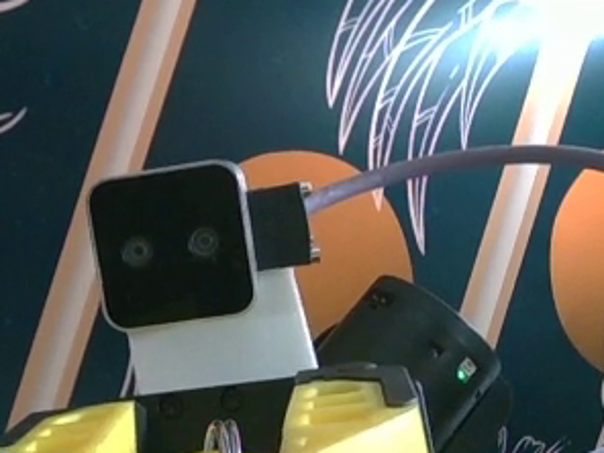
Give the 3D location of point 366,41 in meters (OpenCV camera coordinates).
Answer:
(0.054, -0.159, 0.700)

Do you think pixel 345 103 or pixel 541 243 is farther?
pixel 541 243

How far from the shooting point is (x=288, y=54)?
68.4 cm

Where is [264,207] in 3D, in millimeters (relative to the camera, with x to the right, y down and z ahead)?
(-11, -5, 218)

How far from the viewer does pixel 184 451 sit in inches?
7.92

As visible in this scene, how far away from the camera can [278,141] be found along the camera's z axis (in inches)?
27.03

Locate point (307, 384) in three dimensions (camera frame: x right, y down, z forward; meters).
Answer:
(0.001, 0.035, 0.184)

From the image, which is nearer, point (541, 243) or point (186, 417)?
point (186, 417)

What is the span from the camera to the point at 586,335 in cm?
77.5

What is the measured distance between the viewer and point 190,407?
20.8 cm

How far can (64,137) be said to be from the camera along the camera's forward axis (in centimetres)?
64.0

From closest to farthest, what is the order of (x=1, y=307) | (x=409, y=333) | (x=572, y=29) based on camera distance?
(x=409, y=333) < (x=1, y=307) < (x=572, y=29)

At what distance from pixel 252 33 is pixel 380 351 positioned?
44.6 centimetres

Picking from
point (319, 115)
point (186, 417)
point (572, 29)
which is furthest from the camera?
point (572, 29)

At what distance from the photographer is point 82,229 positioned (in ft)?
2.130

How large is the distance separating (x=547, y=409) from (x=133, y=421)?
65.3 cm

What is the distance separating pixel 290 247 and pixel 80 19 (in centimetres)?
48.5

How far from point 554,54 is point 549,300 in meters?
0.223

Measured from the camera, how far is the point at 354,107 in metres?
0.702

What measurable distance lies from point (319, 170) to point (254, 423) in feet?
1.650

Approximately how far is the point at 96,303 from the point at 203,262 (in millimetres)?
466

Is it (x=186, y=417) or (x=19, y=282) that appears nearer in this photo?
(x=186, y=417)

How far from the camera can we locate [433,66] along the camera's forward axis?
2.355 feet
